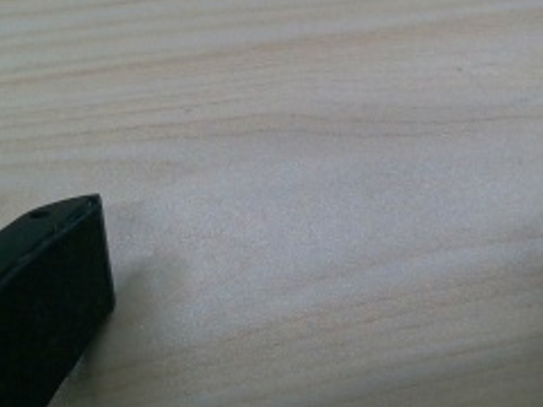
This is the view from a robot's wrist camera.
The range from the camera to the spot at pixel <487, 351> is 9.0 centimeters.
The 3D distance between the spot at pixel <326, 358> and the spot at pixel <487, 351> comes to 3.1 centimeters.
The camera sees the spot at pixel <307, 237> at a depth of 10.2 centimeters.
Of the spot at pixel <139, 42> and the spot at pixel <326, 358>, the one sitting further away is the spot at pixel <139, 42>.
